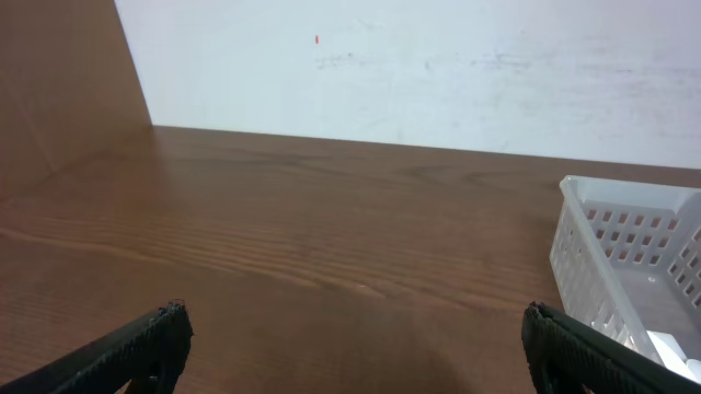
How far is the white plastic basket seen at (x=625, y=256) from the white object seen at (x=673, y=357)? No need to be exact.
Around 102 millimeters
